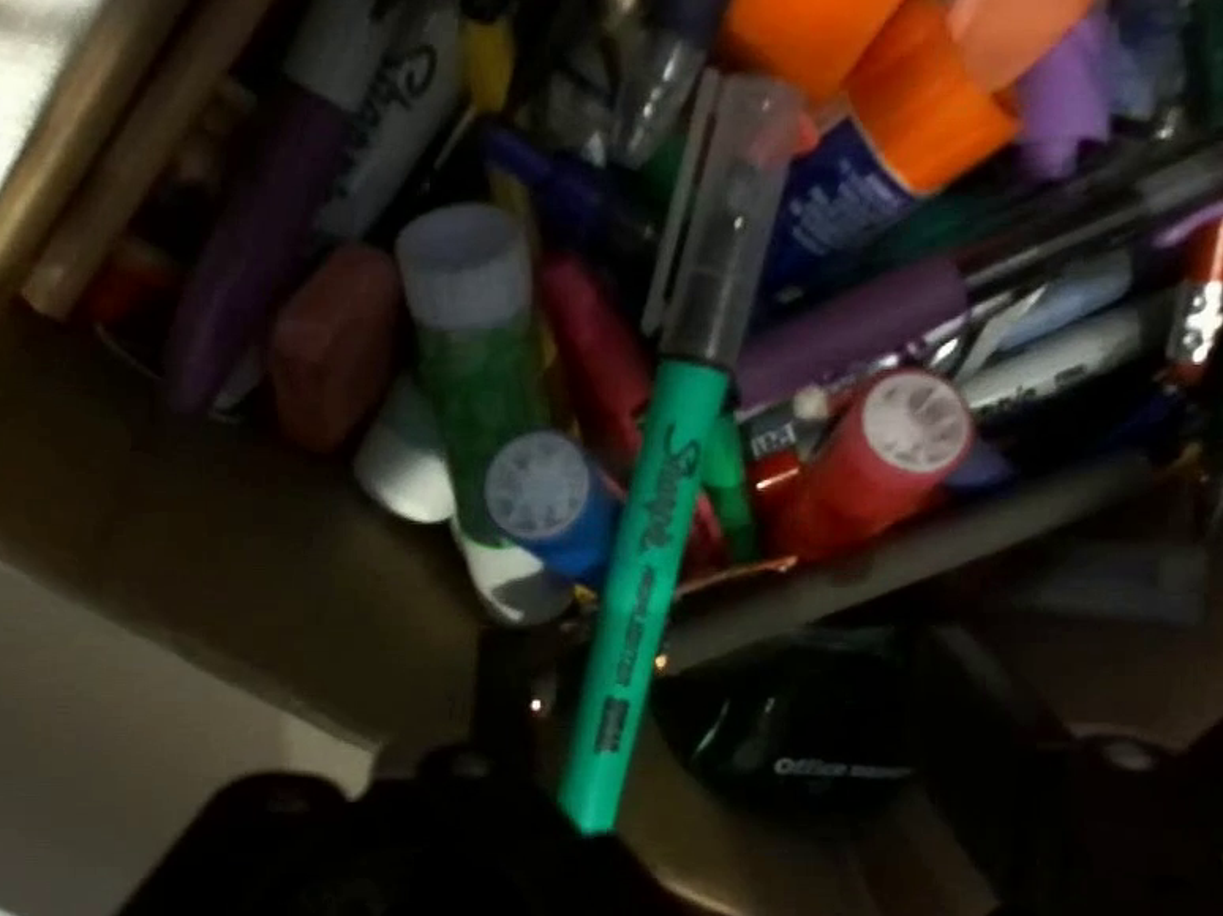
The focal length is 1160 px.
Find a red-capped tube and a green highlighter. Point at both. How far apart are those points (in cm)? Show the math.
Red-capped tube: pixel (868, 466), depth ≈ 18.5 cm
Green highlighter: pixel (647, 545), depth ≈ 17.3 cm
Offset in the image plane ≈ 3.9 cm
Depth offset = 18.5 - 17.3 = 1.2 cm
Total distance = sqrt(offset in the image plane^2 + depth offset^2) = sqrt(3.9^2 + 1.2^2) = 4.1 cm
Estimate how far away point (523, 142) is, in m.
0.171
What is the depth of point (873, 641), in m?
0.226
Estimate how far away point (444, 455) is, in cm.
19.0
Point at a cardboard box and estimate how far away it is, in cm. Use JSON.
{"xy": [174, 600], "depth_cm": 15.6}
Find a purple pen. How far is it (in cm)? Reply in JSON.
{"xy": [868, 332], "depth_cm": 18.0}
